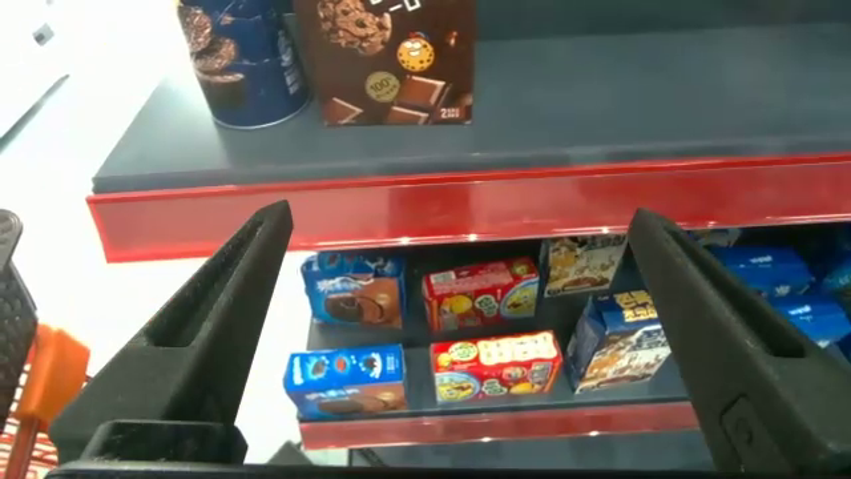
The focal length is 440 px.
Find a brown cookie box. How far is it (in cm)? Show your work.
Position in the image: (386, 60)
Opposite edges: (303, 63), (474, 63)
Size in pixels = 474 − 303 = 171 px
Real size ≈ 9.1 cm
Distance = focal length × real size ÷ size in pixels = 440 × 9.1 ÷ 171 = 23.4 cm
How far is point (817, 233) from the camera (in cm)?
53.6
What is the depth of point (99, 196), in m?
0.238
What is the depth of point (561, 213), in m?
0.245
